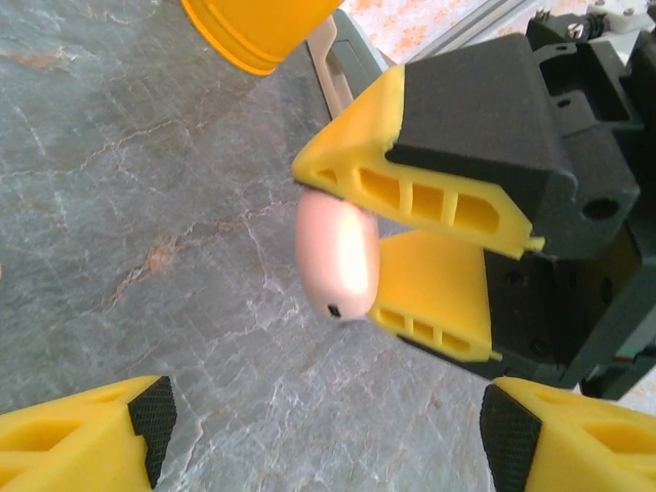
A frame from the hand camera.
Of the spot at <306, 343> and the spot at <476, 210>, which is a longer way from the camera? Answer in a sentence.
The more distant is the spot at <306, 343>.

Does the gap between the lens and the pink charging case at <337, 257> exceed 50 mm? (yes/no)
Yes

Depth reading at the spot at <577, 51>? No need to be exact. Tell me briefly.
About 109 mm.

